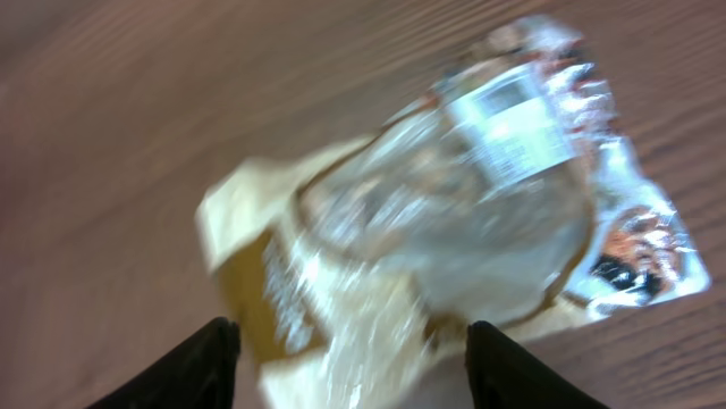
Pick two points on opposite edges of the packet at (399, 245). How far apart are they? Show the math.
Actual size ≈ 23.3 cm
Edges: (235, 317), (630, 146)
Apparent size = √((630 − 235)² + (317 − 146)²) = 430 px
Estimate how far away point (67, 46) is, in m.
0.28
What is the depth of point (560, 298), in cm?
17.9
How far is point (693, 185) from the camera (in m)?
0.18
